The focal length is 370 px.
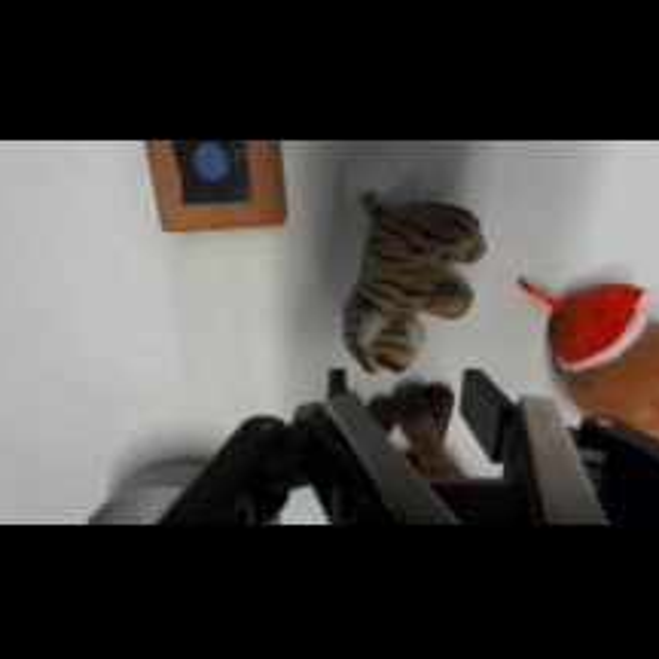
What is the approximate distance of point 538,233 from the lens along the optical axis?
31.0 cm

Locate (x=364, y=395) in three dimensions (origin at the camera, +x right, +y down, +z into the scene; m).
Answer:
(0.034, 0.064, 0.355)

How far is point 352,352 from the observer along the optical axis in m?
0.301

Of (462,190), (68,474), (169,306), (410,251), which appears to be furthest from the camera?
(68,474)

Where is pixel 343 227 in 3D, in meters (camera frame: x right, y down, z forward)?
(0.011, -0.085, 0.310)

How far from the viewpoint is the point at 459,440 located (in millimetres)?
370

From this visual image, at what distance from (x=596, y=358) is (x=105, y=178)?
413 millimetres

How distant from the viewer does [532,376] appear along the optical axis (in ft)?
1.144

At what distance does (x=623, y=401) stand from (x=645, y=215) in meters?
0.158

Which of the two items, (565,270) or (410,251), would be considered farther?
(565,270)

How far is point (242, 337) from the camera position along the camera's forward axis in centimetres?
33.9

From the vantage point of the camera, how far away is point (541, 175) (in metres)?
0.297

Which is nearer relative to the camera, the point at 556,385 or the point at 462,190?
the point at 462,190

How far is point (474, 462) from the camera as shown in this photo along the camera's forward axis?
0.377 meters

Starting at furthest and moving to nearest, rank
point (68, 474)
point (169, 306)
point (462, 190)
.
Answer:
point (68, 474) > point (169, 306) > point (462, 190)

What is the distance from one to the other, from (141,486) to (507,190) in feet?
1.328

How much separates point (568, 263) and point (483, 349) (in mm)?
101

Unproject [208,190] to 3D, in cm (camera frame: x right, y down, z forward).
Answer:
(-8.6, -10.0, 26.7)

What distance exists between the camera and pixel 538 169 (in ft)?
0.969

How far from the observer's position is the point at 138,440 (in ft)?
1.224

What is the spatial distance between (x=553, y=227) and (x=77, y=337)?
0.429m

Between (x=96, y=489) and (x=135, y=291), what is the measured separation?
0.228 m
